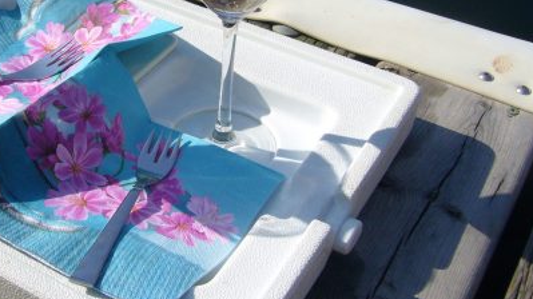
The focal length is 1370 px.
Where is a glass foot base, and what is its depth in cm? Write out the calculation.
Pixel: (242, 131)
Edge pixels: (178, 119), (275, 142)
Size in pixels = √((275 - 178)² + (142 - 119)²) = 100 px
Actual size ≈ 5.7 cm
Depth = focal length · actual size / size in pixels = 1370 · 5.7 / 100 = 78.1 cm
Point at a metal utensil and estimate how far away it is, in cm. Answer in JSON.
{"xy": [24, 74], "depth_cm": 80.0}
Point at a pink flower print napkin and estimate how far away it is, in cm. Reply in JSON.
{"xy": [90, 183], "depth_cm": 72.7}
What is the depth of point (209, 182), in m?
0.725
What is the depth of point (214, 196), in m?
0.716
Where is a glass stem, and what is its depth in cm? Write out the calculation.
Pixel: (226, 84)
Edge pixels: (222, 143), (230, 22)
Size in pixels = √((230 - 222)² + (143 - 22)²) = 121 px
Actual size ≈ 6.8 cm
Depth = focal length · actual size / size in pixels = 1370 · 6.8 / 121 = 77.0 cm
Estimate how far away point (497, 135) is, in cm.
81.1
